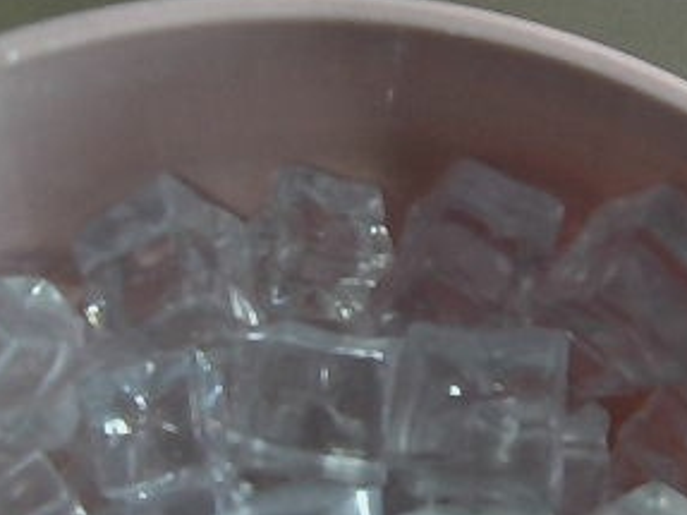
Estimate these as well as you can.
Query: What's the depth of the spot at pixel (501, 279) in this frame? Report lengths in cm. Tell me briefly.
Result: The spot at pixel (501, 279) lies at roughly 16.7 cm from the camera.
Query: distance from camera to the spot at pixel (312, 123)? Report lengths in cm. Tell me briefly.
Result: In camera coordinates, the spot at pixel (312, 123) has a depth of 16.2 cm.
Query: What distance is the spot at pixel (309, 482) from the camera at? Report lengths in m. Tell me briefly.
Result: The camera sees the spot at pixel (309, 482) at a depth of 0.169 m.
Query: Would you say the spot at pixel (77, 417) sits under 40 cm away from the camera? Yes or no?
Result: Yes
